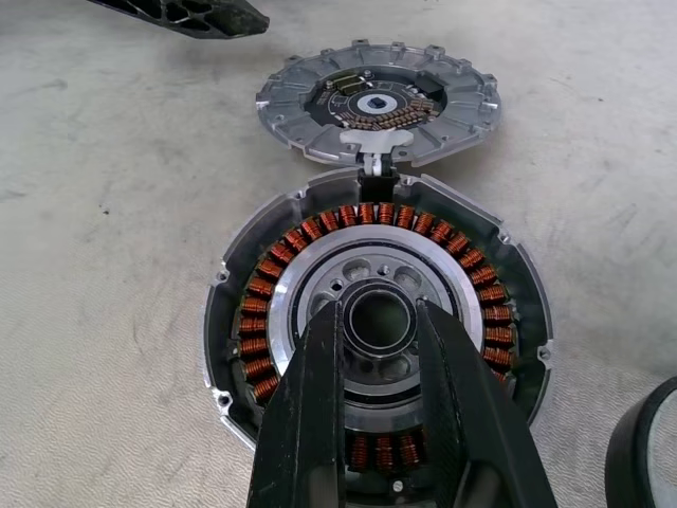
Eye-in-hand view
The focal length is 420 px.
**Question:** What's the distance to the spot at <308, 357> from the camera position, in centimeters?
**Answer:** Roughly 7.6 cm from the viewpoint.

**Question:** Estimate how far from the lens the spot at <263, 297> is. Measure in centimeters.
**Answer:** Estimated at 11.3 cm.

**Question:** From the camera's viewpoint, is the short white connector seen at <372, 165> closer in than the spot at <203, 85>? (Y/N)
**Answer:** Y.

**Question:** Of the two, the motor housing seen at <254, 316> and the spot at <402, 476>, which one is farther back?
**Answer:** It's the motor housing seen at <254, 316>.

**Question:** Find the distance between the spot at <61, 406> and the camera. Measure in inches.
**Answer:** 4.8 in.

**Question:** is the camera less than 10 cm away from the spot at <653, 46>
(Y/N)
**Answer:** N.

